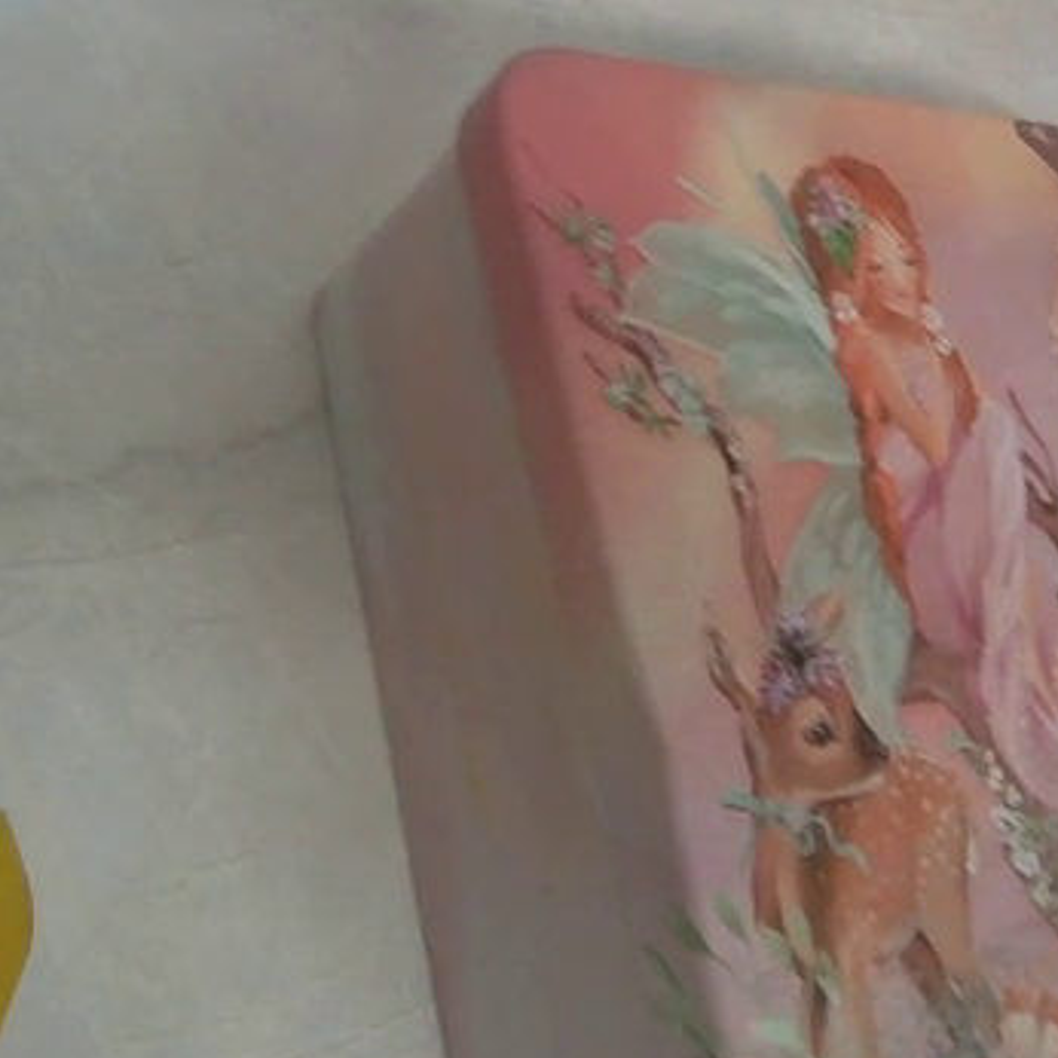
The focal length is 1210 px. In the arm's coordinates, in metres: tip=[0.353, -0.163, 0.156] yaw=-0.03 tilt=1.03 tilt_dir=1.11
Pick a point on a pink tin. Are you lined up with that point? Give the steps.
Pink tin: pixel (873, 527)
Spot straight below the gripper: (146, 929)
Error right in the picture ≈ 0.082 m
Error up in the picture ≈ 0.057 m
Picture right, in the arm's axes = (cos(yaw), sin(yaw)) = (cos(-0.03), sin(-0.03)) = (1.000, -0.030)
Picture up, in the arm's axes = (-sin(yaw), cos(yaw)) = (0.030, 1.000)
Move = error right × picture right + error up × picture up = 0.082 × (1.000, -0.030) + 0.057 × (0.030, 1.000) = (0.084, 0.055) m
Goal = tip + move = (0.353, -0.163) + (0.084, 0.055) = (0.437, -0.108) m
Distance to move = √(0.084² + 0.055²) = 0.100 m
Lined up (within 0.02 m)? 0.100 ≥ 0.02, so no
